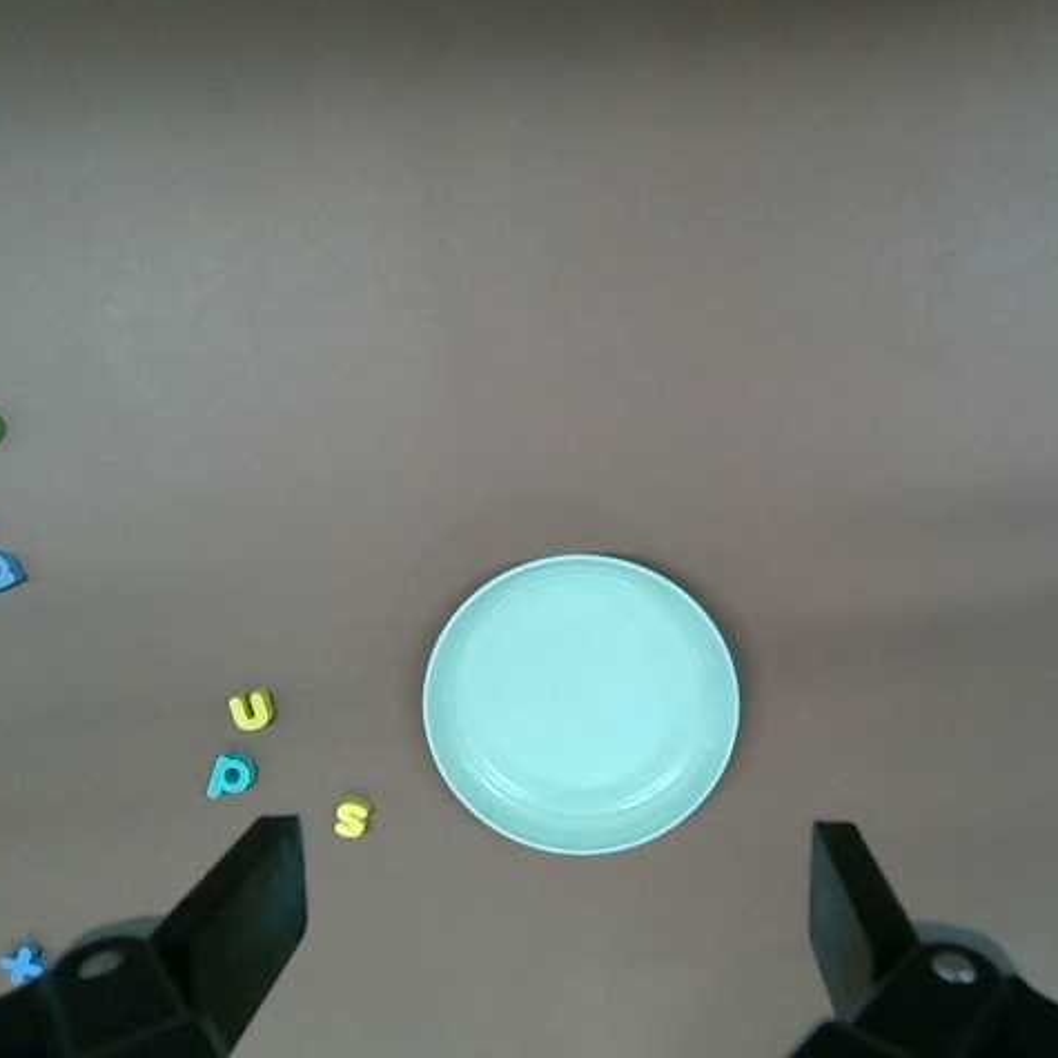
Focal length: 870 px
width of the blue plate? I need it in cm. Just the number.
19.7

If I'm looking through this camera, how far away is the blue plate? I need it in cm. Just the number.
55.8

